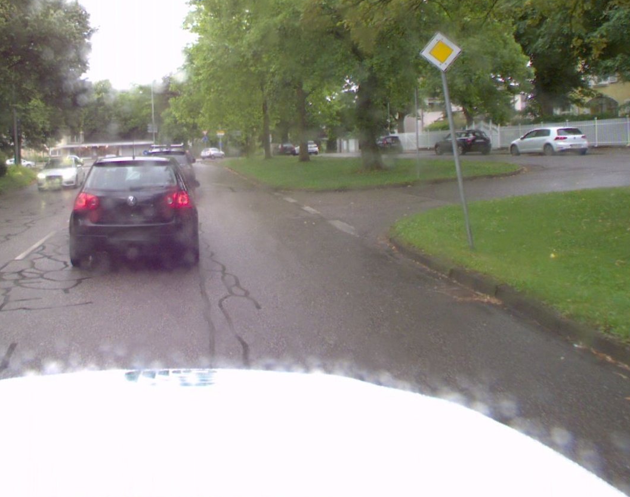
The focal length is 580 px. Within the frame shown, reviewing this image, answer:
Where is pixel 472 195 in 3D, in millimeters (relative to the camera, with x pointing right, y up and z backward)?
(3557, 1340, -15430)

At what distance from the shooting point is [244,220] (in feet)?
41.1

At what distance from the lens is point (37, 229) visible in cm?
1052

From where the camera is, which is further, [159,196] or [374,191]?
[374,191]

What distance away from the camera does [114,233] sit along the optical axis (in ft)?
22.6

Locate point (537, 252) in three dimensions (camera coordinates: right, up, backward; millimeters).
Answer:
(2597, 17, -8275)

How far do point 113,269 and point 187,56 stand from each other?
31655mm

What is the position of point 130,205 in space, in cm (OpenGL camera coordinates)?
(-229, 49, -690)

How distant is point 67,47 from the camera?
24.8 m

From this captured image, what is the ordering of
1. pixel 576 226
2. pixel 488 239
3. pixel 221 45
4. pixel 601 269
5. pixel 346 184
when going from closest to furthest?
pixel 601 269
pixel 488 239
pixel 576 226
pixel 346 184
pixel 221 45

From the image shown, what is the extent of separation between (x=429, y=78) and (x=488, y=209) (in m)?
8.64

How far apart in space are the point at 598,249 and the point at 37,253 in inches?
295

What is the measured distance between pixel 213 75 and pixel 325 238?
2910 centimetres

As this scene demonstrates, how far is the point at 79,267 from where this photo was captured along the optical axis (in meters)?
7.06

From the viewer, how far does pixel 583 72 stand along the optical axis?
42.5m

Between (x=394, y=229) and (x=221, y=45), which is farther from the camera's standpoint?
(x=221, y=45)

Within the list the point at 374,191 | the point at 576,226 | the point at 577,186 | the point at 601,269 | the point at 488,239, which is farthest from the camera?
the point at 374,191

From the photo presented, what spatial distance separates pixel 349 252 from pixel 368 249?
507mm

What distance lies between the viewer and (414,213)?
11628 mm

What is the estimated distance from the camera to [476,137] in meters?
38.6

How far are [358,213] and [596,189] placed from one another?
15.2 ft

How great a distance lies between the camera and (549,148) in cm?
3241

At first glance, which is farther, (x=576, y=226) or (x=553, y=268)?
(x=576, y=226)
